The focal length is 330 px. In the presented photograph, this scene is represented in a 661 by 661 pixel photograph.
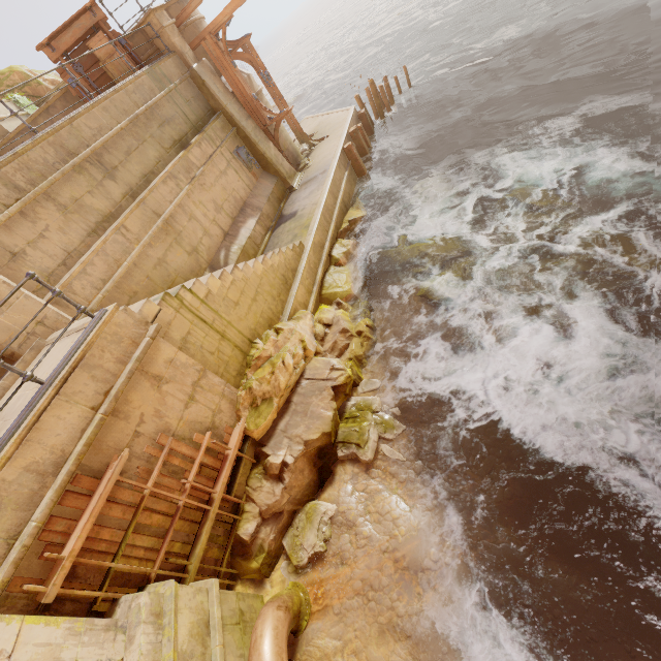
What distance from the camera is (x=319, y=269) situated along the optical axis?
1056 cm

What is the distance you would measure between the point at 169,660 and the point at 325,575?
8.33 feet

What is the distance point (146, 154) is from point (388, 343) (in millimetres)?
8824

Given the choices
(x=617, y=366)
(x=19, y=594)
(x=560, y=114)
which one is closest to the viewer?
(x=19, y=594)

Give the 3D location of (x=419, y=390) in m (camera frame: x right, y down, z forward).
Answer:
(1.97, 1.34, 7.30)

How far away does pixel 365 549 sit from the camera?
5637mm

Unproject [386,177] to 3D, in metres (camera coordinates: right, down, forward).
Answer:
(2.71, -7.40, 15.94)

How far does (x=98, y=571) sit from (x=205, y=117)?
13.4 metres

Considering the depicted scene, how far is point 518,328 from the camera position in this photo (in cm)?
712

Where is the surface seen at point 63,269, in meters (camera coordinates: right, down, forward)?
(-5.85, -1.35, 7.25)

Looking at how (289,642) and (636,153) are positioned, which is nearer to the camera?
(289,642)

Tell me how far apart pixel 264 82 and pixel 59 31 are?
830 cm

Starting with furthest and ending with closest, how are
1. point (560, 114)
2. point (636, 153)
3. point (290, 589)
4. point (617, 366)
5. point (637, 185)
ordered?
1. point (560, 114)
2. point (636, 153)
3. point (637, 185)
4. point (617, 366)
5. point (290, 589)

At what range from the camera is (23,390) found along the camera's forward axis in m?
5.03

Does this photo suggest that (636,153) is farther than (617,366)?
Yes

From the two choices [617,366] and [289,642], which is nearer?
[289,642]

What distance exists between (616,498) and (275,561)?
18.4ft

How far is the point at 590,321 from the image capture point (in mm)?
6453

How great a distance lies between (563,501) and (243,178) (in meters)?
13.5

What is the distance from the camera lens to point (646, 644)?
4.01 meters

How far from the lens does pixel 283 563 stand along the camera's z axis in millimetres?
5914

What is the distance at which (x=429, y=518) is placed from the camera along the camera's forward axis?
5.66 meters

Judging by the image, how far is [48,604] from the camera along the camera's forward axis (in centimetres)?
387
